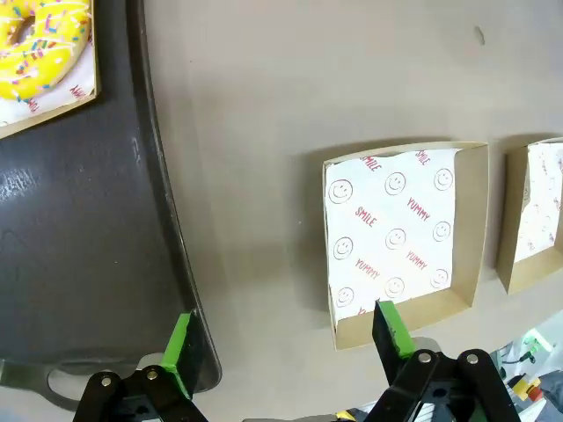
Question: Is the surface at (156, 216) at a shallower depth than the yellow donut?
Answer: No

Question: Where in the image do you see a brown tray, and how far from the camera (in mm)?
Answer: (79, 220), 193 mm

